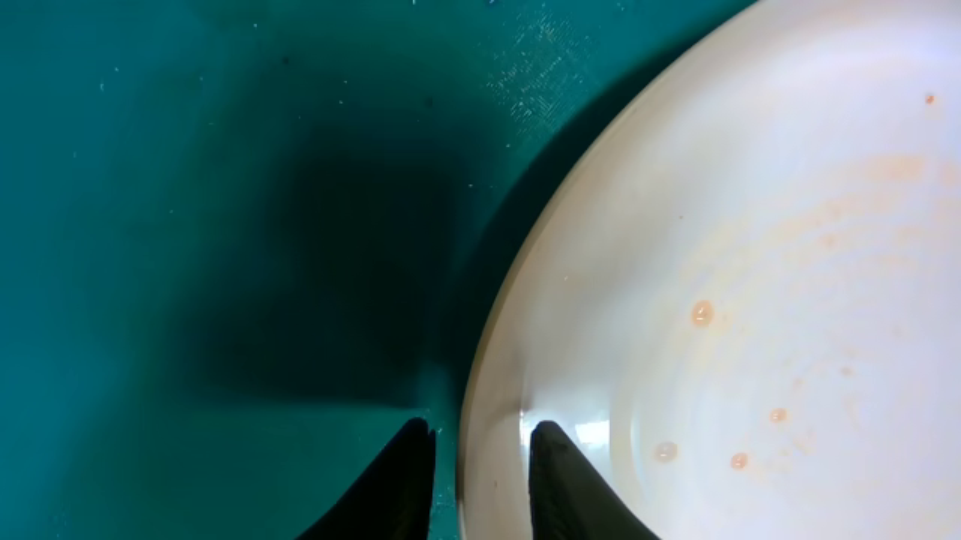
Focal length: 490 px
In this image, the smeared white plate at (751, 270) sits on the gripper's right.
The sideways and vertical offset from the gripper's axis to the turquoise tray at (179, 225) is 5.7 cm to the left and 3.9 cm up.
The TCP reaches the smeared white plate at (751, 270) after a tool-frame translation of 6.1 cm to the right, 2.5 cm up and 2.7 cm forward.
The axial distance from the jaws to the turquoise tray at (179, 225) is 1.6 cm.
